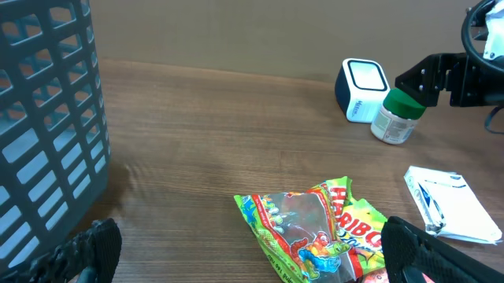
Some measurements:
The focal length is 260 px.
For the fingers to line up with the Haribo bag near <317, 227>, the hand should shift seven centimetres right.
Counting only the direction the gripper points, the green lid near <399, 103> is ahead of the jaw tips by thirty-four centimetres.
Counting only the direction the gripper points, the Haribo bag near <317, 227> is ahead of the jaw tips by thirteen centimetres.
